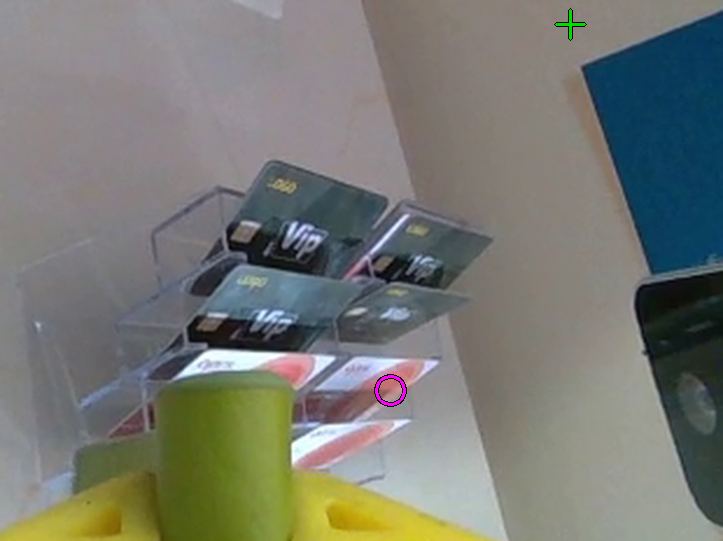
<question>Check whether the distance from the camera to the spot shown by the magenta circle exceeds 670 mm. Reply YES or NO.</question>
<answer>NO.</answer>
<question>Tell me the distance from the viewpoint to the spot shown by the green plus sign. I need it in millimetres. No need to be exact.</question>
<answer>743</answer>
